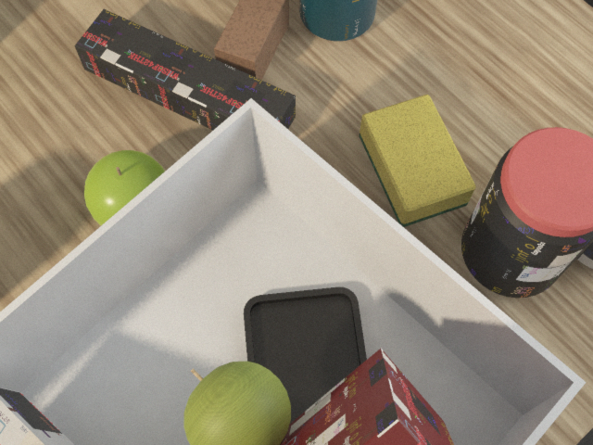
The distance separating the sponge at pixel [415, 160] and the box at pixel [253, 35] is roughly 182 mm.
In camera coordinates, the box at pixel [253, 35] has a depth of 682 mm.
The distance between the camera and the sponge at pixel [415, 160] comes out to 644 mm.
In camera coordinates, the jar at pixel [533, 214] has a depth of 511 mm.
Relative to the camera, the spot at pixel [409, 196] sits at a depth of 631 mm.
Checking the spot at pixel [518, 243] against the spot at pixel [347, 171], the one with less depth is the spot at pixel [518, 243].
